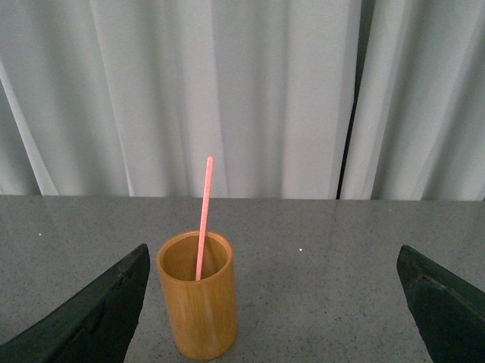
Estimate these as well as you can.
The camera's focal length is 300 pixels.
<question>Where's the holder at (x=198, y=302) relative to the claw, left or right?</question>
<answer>From what I can see, left.</answer>
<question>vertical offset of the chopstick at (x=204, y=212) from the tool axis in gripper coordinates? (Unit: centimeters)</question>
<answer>Move 12.9 centimeters down.</answer>
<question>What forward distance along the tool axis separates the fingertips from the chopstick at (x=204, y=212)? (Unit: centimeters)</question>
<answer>Approximately 20.6 centimeters.</answer>
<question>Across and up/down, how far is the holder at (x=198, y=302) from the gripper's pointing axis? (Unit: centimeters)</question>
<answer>You'd move 5.2 centimeters left and 18.0 centimeters down.</answer>
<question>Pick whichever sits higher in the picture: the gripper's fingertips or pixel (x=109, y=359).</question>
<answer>The gripper's fingertips are higher in the picture.</answer>
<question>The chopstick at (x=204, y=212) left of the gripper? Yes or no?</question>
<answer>yes</answer>
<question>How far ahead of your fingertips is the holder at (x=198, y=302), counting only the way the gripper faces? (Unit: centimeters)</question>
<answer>It's 12.3 centimeters.</answer>
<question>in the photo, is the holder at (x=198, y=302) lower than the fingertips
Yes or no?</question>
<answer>Yes.</answer>
